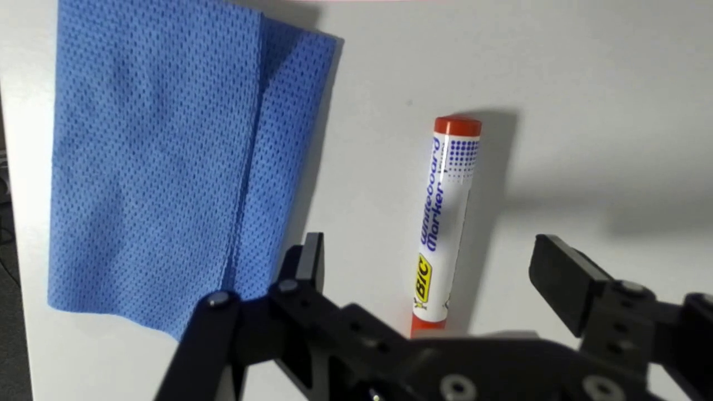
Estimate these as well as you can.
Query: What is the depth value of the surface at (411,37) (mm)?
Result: 183mm
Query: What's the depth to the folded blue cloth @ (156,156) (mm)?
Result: 213mm
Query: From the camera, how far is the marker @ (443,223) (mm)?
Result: 184mm
